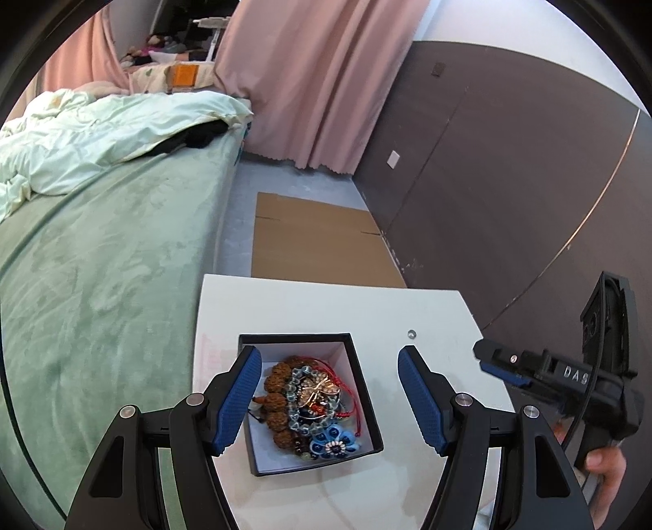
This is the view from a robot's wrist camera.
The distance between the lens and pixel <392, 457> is 217 millimetres.
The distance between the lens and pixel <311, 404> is 206 millimetres.
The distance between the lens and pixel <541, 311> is 524 millimetres.
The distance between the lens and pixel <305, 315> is 309 millimetres.
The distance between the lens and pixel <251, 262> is 941 millimetres.
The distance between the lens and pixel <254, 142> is 1375 millimetres.
